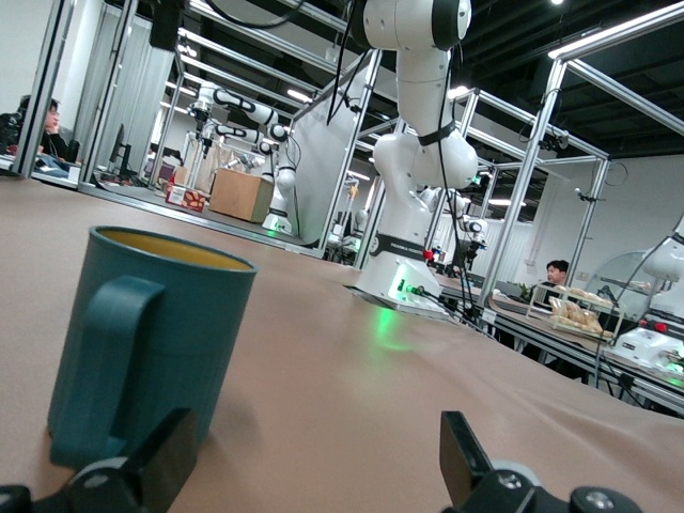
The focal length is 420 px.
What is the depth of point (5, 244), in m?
0.484
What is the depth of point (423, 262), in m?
0.956
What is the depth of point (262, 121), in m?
2.576
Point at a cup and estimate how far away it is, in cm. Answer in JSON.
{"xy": [160, 304], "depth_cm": 18.3}
